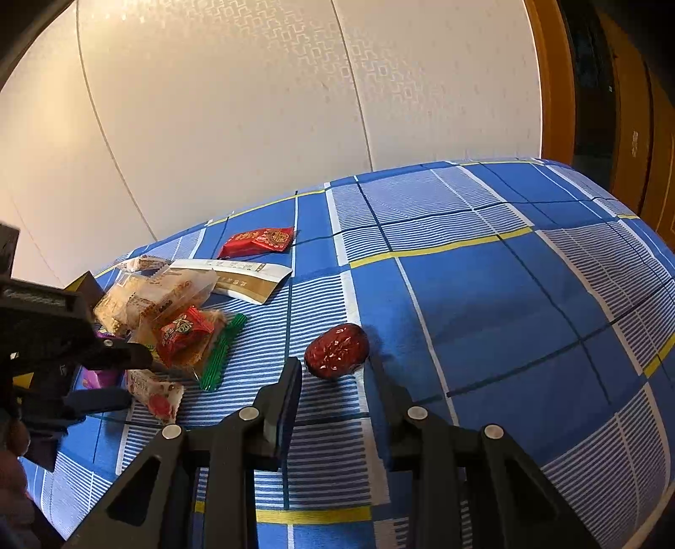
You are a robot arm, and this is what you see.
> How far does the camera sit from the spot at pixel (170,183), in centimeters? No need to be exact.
32 centimeters.
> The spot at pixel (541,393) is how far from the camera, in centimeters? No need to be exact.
9 centimeters.
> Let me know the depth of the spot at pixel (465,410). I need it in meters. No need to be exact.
0.10 meters.
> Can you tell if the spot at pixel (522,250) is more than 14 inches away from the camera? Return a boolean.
False
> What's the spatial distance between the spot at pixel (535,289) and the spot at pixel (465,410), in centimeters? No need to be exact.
10 centimeters.
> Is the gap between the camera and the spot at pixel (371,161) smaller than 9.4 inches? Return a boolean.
False
